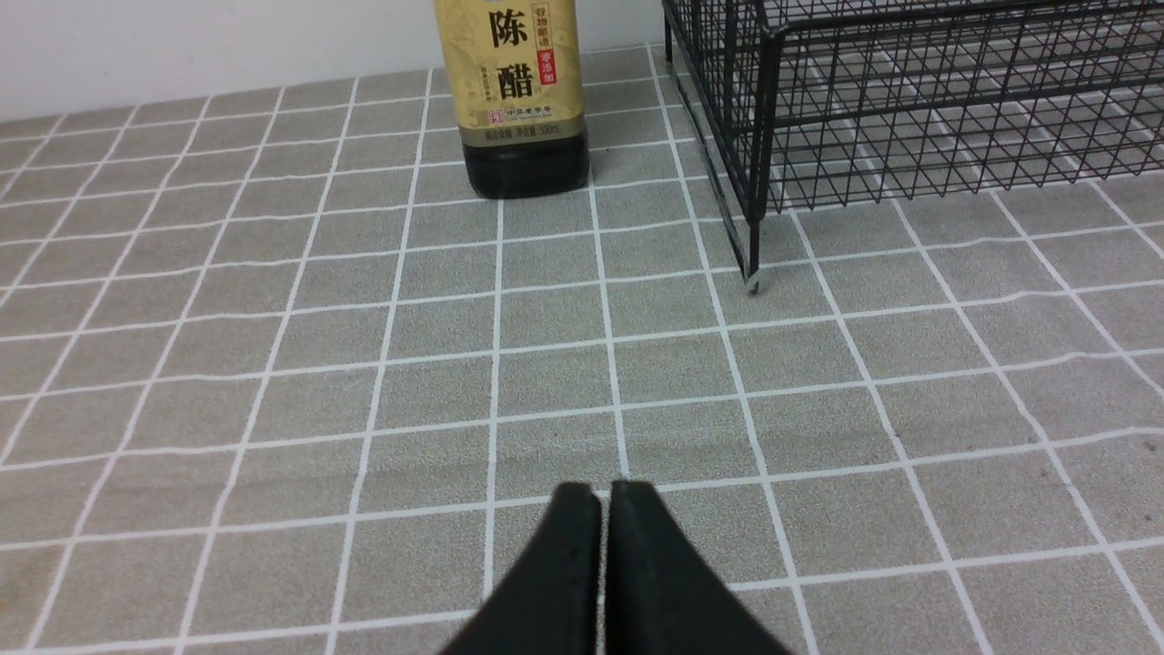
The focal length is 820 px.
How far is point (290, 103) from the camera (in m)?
0.539
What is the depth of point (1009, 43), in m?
0.523
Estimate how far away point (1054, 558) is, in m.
0.261
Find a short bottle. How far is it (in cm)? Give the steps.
Pixel: (506, 37)
Edges: (454, 101), (581, 89)
Span in the image = √((581 − 454)² + (101 − 89)²) = 128 px
Real span ≈ 6.1 cm
Depth = focal length × real span ÷ span in the image = 820 × 6.1 ÷ 128 = 39.1 cm
